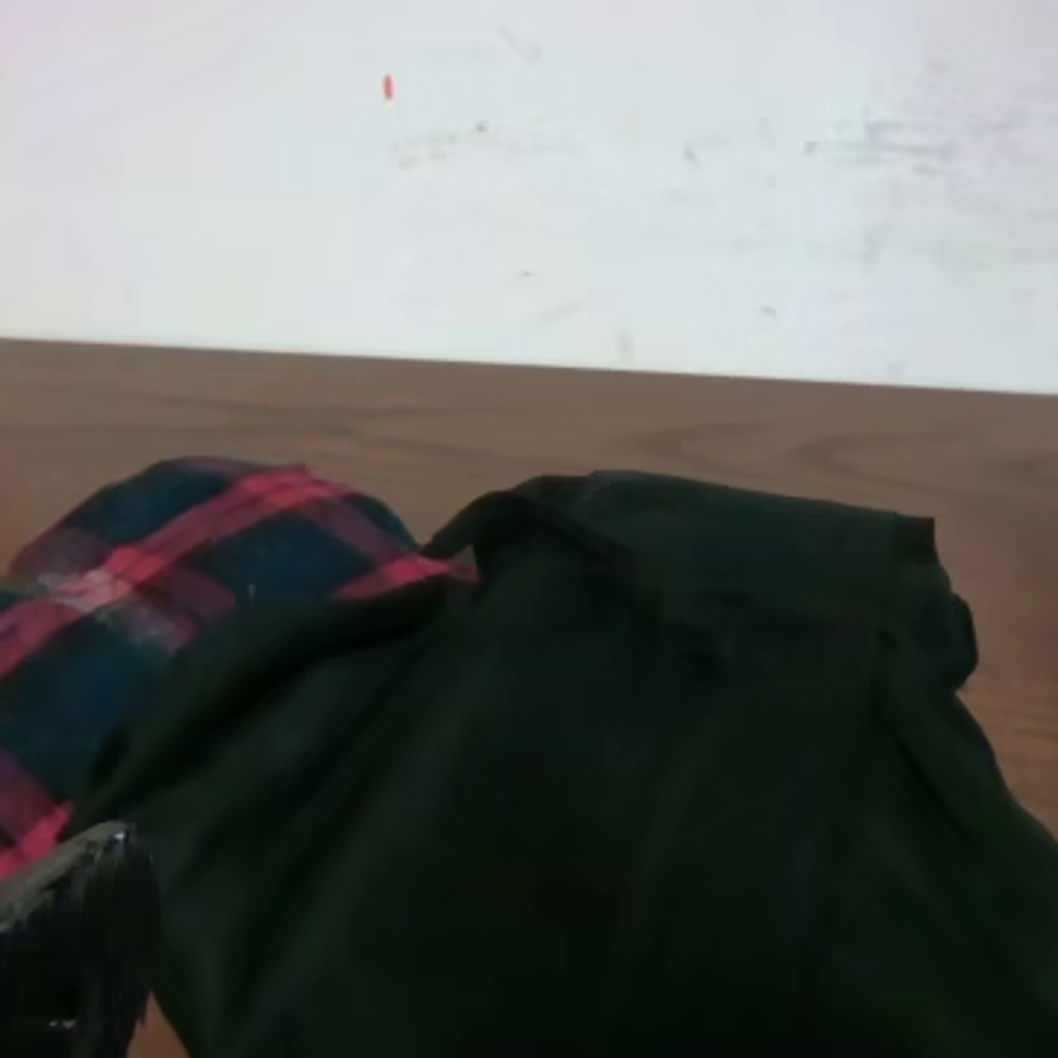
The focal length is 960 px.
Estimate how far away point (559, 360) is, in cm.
61.3
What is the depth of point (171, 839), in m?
0.244
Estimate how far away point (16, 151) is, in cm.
58.3
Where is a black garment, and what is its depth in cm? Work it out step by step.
Position in the image: (565, 809)
Edge pixels: (101, 764), (994, 764)
Apparent size = 994 − 101 = 893 px
True size ≈ 25.5 cm
Depth = focal length × true size ÷ apparent size = 960 × 25.5 ÷ 893 = 27.4 cm
